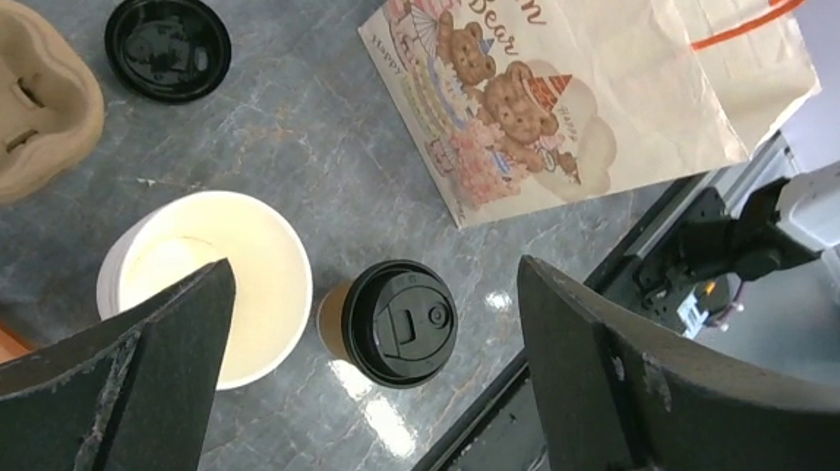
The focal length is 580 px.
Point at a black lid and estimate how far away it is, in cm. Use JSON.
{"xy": [169, 49], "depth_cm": 44.0}
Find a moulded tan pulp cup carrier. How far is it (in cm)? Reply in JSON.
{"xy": [2, 103], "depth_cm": 35.9}
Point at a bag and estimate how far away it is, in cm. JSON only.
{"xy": [549, 81], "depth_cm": 38.2}
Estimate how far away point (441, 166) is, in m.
0.517
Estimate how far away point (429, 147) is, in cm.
51.9
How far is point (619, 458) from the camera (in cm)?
8.7
